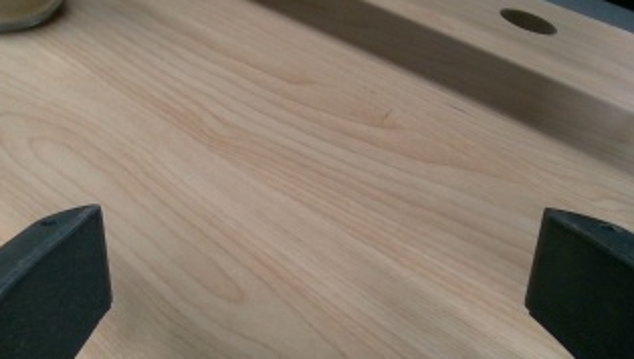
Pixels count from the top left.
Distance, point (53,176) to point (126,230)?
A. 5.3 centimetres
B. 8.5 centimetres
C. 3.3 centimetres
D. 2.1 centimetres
A. 5.3 centimetres
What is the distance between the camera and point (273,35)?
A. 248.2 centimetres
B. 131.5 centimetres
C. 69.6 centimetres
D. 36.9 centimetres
D. 36.9 centimetres
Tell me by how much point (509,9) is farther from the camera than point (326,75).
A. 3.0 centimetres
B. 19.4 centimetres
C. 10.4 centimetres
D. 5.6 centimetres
B. 19.4 centimetres
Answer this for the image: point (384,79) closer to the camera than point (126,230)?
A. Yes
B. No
B. No
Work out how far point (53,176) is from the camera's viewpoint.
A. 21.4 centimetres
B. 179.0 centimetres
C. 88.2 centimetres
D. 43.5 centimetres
A. 21.4 centimetres
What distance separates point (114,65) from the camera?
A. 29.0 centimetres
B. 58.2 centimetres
A. 29.0 centimetres
